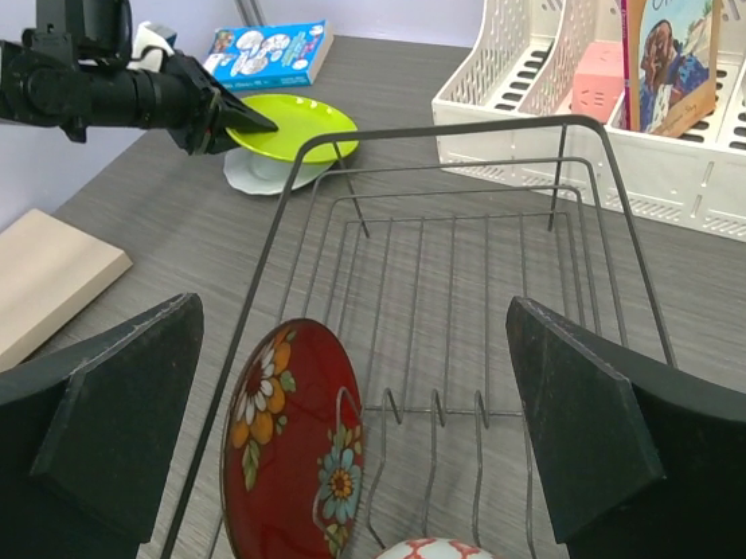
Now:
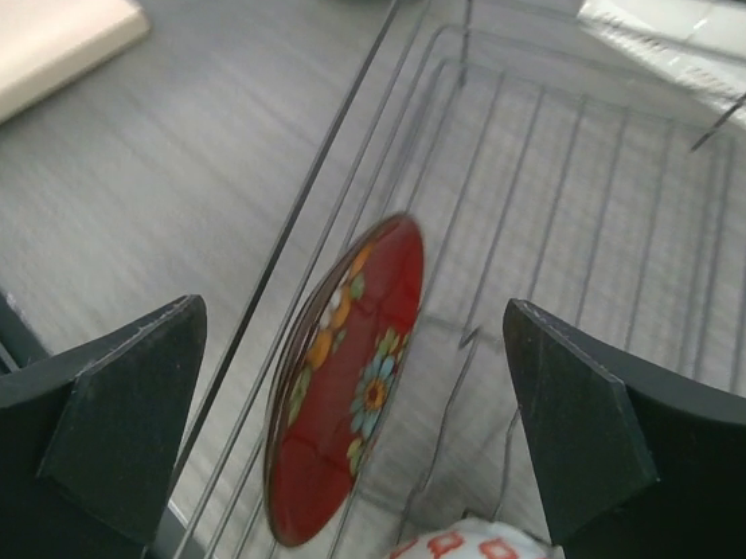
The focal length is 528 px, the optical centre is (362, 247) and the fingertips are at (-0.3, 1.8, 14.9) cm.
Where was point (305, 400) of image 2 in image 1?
[259, 471]
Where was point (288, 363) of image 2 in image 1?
[230, 435]
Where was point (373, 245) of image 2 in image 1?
[290, 346]
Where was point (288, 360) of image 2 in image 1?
[230, 433]
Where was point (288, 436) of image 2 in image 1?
[250, 506]
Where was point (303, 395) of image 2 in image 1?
[255, 465]
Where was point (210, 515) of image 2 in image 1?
out of view
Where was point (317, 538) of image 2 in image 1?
out of view
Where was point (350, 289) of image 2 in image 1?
[280, 382]
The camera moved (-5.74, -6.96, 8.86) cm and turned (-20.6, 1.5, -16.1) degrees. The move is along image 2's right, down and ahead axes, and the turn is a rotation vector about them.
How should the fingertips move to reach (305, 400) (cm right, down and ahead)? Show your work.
Same point in image 1: (259, 471)
Lens distortion: small
With the camera's turn undone = (259, 471) rotated by (20.6, -1.5, 16.1) degrees = (223, 236)
Shift in y = 236 - 400 = -164 px
Pixels from centre = 236 - 247 = -11 px
Depth = (focal length * move down - pixels from centre * move ahead) / shift = (528 * (-6.96) - (-11) * 8.86) / (-164) = (-3674.88 - (-97.46)) / (-164) = -3577.42 / (-164) = 21.8 cm
Right of the camera = (x - centre x) * depth / focal length = (305 - 362) * 21.8 / 528 = -2.4 cm
Down from the camera = (y - centre y) * depth / focal length = (400 - 247) * 21.8 / 528 = 6.3 cm
Offset = (right, down, depth) - fingertips = (-2.4, 6.3, 21.8) - (-0.3, 1.8, 14.9) = (-2.1, 4.5, 6.9) cm
Between the fingers? no
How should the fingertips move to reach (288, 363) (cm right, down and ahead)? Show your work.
Same point in image 1: (230, 435)
Lens distortion: small
With the camera's turn undone = (230, 435) rotated by (20.6, -1.5, 16.1) degrees = (202, 197)
Shift in y = 197 - 363 = -166 px
Pixels from centre = 197 - 247 = -50 px
Depth = (focal length * move down - pixels from centre * move ahead) / shift = (528 * (-6.96) - (-50) * 8.86) / (-166) = (-3674.88 - (-443)) / (-166) = -3231.88 / (-166) = 19.5 cm
Right of the camera = (x - centre x) * depth / focal length = (288 - 362) * 19.5 / 528 = -2.7 cm
Down from the camera = (y - centre y) * depth / focal length = (363 - 247) * 19.5 / 528 = 4.3 cm
Offset = (right, down, depth) - fingertips = (-2.7, 4.3, 19.5) - (-0.3, 1.8, 14.9) = (-2.4, 2.5, 4.6) cm
Between the fingers? no
